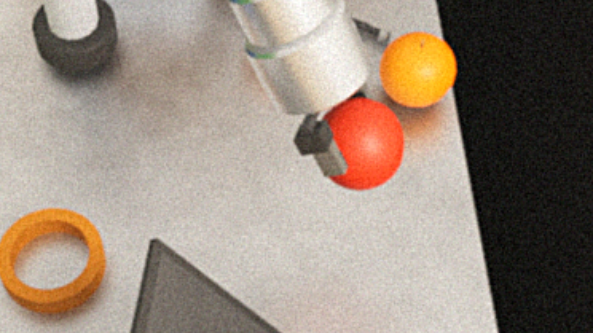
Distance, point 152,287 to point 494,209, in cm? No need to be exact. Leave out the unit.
91
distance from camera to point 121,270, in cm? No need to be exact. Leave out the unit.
106
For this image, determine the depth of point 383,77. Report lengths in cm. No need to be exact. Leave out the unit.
115
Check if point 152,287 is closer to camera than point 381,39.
yes
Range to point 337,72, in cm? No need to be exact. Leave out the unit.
83
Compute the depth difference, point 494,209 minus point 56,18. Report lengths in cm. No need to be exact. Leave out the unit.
53
